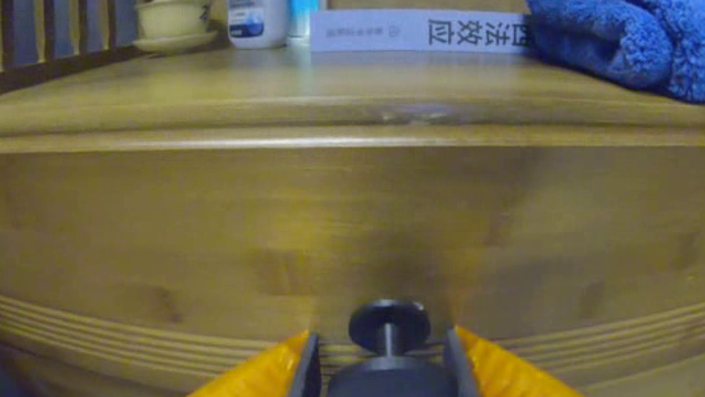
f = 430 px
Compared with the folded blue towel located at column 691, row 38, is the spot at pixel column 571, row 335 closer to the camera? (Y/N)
N
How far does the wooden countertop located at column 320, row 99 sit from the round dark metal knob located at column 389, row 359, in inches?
3.4 inches
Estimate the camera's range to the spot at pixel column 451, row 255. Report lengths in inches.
5.0 inches
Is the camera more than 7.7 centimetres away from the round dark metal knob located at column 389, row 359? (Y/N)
Y
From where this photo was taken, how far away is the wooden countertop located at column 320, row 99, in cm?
12.1 centimetres
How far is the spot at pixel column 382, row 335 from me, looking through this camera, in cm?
13.0 centimetres
